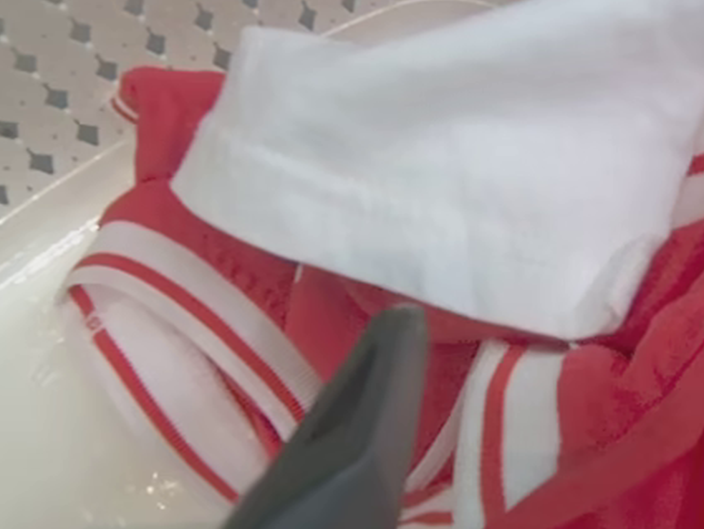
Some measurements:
Of the spot at [597, 463] and the spot at [17, 461], which sits deeper in the scene?
Answer:
the spot at [17, 461]
Of the spot at [105, 305] and the spot at [224, 160], which sits deeper in the scene?
Answer:
the spot at [105, 305]
Of the spot at [181, 184] and the spot at [347, 111], which sits deeper in the scene?
Answer:
the spot at [181, 184]
Taking 24 cm as the threshold, is the spot at [335, 204] beyond it from the camera?
Answer:
no
If I drew a straight line from the spot at [347, 111] to the spot at [105, 305], how long would it be? [centimeters] Round it.
Answer:
8 cm
